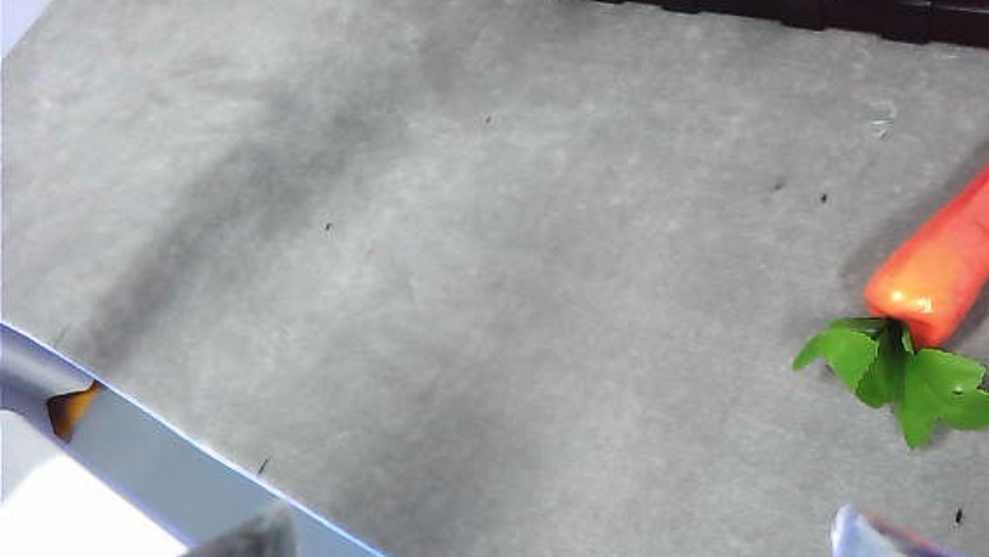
Can you tell me the distance from the gripper's fingers to the carrot @ <928, 283>?
Answer:
About 247 millimetres.
